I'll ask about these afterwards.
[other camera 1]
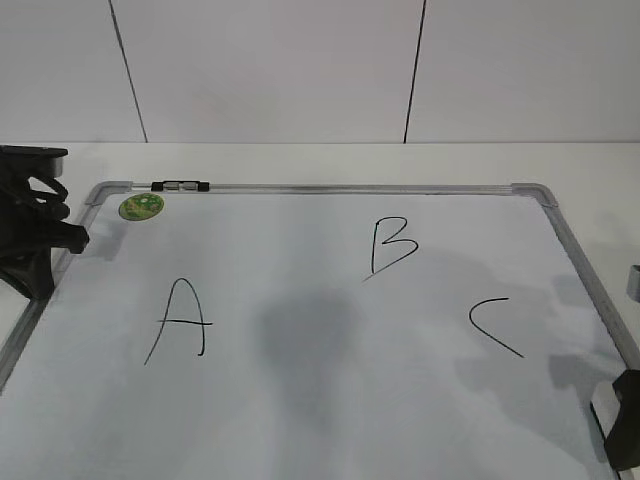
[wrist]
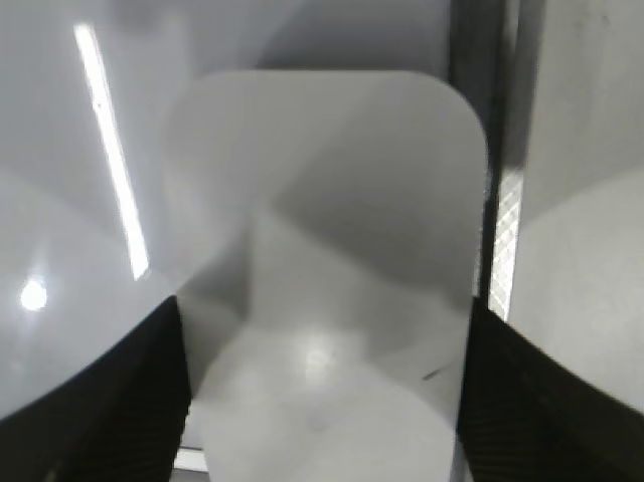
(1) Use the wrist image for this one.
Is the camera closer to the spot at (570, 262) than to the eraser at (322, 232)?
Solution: no
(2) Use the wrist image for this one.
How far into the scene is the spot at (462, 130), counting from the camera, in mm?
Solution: 86mm
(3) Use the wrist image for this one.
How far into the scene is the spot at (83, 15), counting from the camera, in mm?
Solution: 114mm
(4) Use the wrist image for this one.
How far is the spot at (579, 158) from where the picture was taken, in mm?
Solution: 116mm
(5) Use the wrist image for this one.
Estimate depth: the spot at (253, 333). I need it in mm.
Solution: 104mm
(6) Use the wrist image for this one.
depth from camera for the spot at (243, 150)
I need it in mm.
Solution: 93mm
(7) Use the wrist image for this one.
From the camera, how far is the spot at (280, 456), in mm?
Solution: 117mm
